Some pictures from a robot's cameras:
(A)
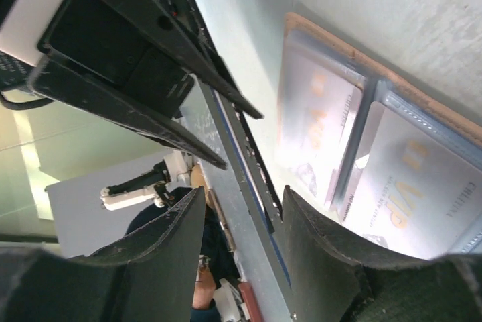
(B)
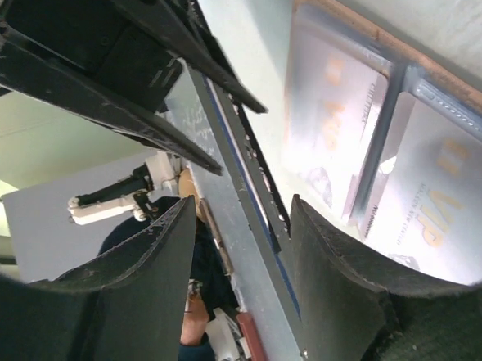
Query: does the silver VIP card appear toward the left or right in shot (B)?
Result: right
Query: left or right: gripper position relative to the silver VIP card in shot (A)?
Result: left
